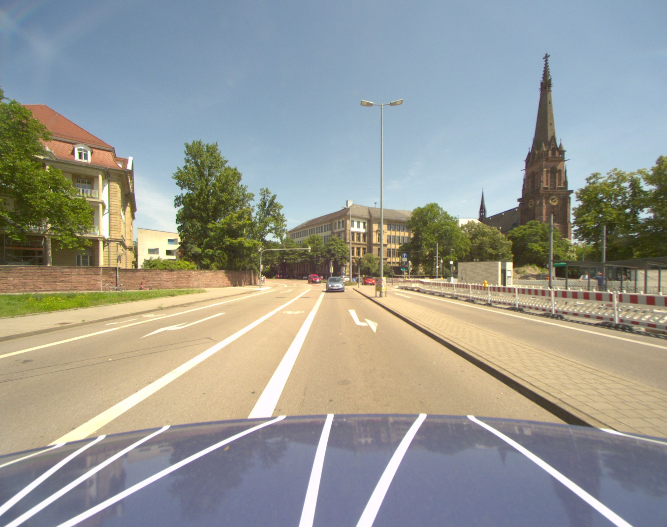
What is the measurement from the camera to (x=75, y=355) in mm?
6030

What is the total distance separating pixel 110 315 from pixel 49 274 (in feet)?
62.3

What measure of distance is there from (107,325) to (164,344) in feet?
17.0

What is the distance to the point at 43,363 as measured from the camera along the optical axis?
18.2 feet

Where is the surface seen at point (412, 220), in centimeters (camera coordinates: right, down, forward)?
(2110, -1148, 7421)

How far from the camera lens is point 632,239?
4297cm

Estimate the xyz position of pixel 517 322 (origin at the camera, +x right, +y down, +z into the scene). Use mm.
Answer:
(6336, 2056, 9379)

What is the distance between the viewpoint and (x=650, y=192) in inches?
1897

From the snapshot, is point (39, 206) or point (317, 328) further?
point (39, 206)

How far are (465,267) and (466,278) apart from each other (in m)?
1.06

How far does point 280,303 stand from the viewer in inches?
664

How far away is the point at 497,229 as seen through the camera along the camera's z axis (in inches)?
2896

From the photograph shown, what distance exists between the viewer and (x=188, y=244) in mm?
55615

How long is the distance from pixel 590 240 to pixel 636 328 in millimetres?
56725

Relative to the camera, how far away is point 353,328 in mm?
8296

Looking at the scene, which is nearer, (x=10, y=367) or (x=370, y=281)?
(x=10, y=367)

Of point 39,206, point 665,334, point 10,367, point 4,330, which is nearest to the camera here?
point 10,367

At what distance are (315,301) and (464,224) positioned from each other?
2745 inches

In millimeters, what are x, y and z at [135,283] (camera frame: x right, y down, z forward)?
(-19949, 2004, 27346)

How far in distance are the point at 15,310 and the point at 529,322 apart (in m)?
20.7

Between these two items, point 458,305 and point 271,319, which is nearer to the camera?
point 271,319

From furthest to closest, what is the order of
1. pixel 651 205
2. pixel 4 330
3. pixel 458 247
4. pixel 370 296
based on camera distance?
pixel 458 247, pixel 651 205, pixel 370 296, pixel 4 330

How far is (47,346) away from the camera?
7001 millimetres
